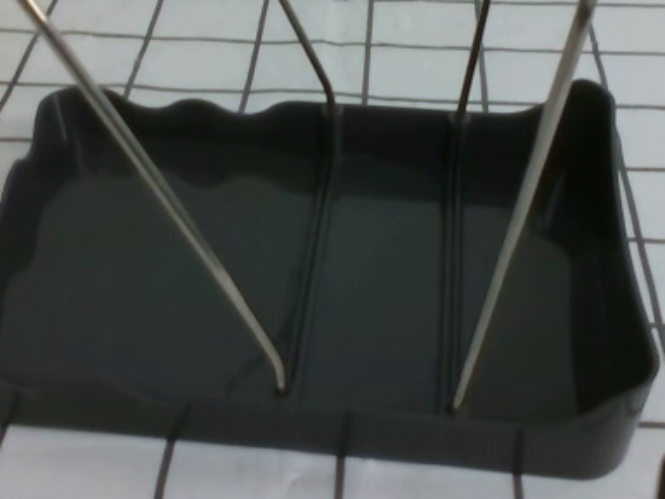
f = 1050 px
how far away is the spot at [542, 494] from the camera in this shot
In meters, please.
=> 0.300m
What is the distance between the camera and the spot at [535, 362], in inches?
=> 13.0in
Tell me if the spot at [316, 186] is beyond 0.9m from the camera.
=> no
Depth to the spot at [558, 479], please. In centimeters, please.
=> 30.3cm
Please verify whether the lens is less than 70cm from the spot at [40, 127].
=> yes
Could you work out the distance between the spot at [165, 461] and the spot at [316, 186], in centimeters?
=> 12.6cm
